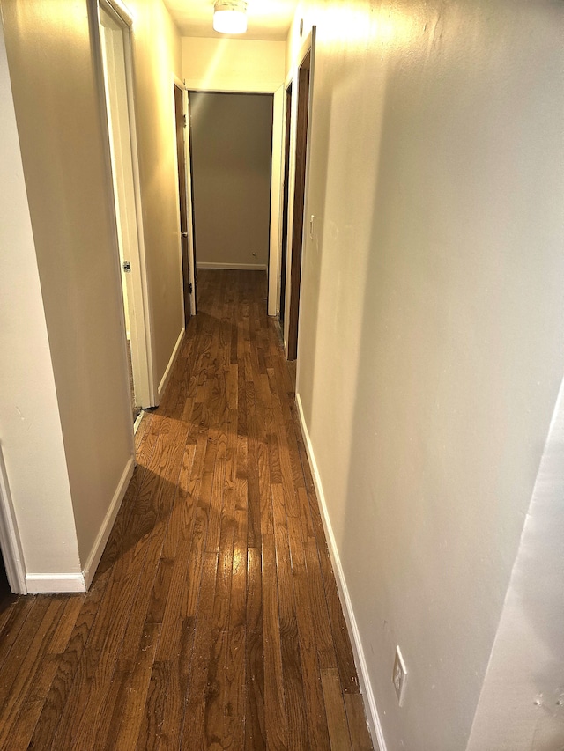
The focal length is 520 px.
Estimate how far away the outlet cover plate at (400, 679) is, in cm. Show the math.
Endpoints: (397, 646), (401, 706)
Physical size ≈ 13.9 cm
Apparent size = √((401 - 397)² + (706 - 646)²) = 60 px
Depth = focal length × physical size / apparent size = 520 × 13.9 / 60 = 120.5 cm
